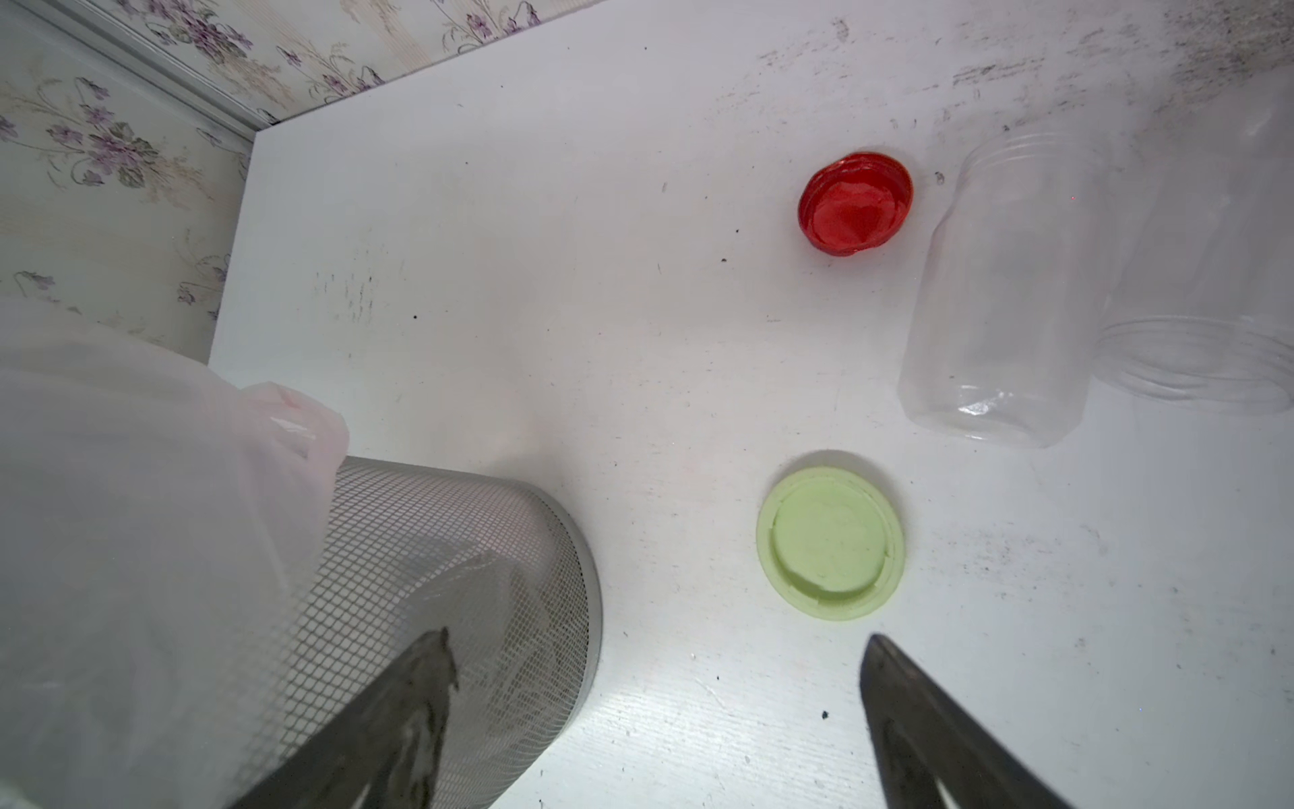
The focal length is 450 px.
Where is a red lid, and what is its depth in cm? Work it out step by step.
Pixel: (856, 203)
Edges: (835, 162), (878, 246)
Apparent size = sqrt((878 - 835)^2 + (246 - 162)^2) = 94 px
Actual size: about 6.2 cm
Distance = focal length * actual size / apparent size = 450 * 6.2 / 94 = 29.7 cm
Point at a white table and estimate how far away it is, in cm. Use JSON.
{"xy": [560, 294], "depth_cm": 37.6}
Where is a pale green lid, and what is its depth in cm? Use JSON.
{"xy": [829, 543], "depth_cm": 26.3}
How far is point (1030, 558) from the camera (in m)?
0.23
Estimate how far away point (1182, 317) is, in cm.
22.4
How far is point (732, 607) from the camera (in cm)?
28.4
